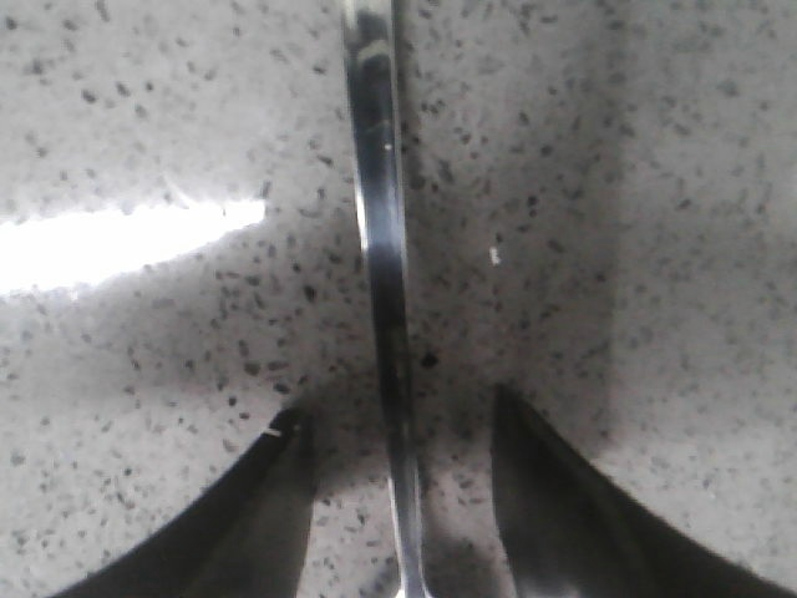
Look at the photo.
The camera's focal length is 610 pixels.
Along where the gripper points, the separation between its tips and the spoon handle near 384,287 is 10 mm.
To face the spoon handle near 384,287 head-on, the hand should translate 5 mm left and 30 mm up.
